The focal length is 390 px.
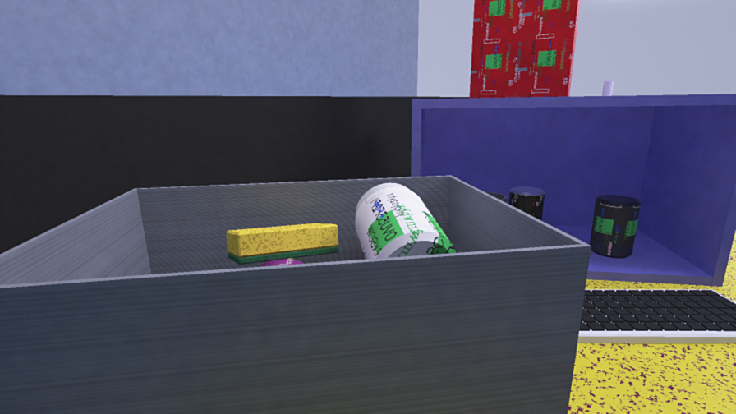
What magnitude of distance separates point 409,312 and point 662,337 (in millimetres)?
456

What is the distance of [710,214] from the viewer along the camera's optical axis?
0.676 meters

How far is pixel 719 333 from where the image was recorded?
0.509m

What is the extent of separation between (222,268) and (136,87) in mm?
2451

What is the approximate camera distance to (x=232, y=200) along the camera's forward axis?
0.465 meters

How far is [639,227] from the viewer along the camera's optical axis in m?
0.903

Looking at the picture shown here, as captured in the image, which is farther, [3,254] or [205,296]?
[3,254]

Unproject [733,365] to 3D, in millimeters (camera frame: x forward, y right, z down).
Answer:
(469, 439, 191)

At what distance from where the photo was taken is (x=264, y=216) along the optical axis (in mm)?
476

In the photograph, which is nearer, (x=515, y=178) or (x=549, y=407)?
(x=549, y=407)

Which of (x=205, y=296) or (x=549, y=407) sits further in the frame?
(x=549, y=407)

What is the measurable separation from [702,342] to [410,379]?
1.587 feet

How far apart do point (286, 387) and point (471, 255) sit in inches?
5.65

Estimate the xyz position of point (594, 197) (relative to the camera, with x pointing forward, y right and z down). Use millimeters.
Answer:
(920, 534, -22)

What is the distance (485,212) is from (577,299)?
0.489 ft

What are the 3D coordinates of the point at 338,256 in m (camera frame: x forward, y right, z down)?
(0.503, -0.039, 0.064)

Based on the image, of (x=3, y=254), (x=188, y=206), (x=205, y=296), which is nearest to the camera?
(x=205, y=296)

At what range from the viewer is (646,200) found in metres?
0.879

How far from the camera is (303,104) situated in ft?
2.629

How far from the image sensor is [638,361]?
1.576 ft

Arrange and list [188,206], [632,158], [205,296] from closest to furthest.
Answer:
[205,296], [188,206], [632,158]

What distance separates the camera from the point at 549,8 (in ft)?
2.188

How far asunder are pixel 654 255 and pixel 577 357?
41.5cm
